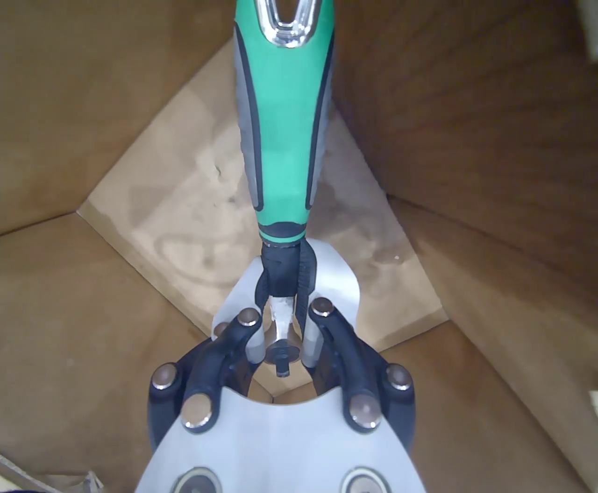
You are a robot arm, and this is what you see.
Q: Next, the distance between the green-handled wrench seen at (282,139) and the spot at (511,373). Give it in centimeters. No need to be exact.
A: 19 cm
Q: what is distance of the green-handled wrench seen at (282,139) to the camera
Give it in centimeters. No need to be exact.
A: 7 cm
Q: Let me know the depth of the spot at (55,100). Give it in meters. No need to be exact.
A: 0.08 m
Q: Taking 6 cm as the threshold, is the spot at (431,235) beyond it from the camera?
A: Yep
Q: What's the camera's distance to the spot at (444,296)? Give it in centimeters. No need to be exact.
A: 18 cm
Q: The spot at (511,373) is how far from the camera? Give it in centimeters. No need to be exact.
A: 13 cm
